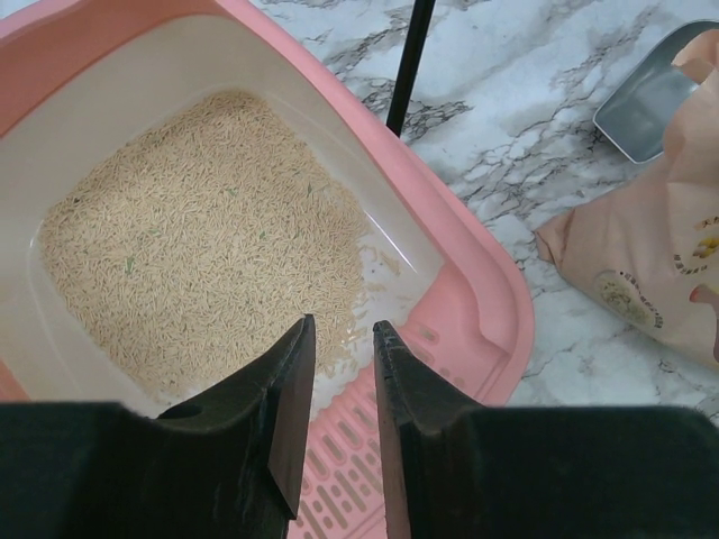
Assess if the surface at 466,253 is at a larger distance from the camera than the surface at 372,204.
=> no
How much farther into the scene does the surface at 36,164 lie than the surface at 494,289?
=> Roughly 0.072 metres farther from the camera.
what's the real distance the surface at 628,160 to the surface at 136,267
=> roughly 0.415 metres
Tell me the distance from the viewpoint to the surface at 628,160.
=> Roughly 0.370 metres from the viewpoint.
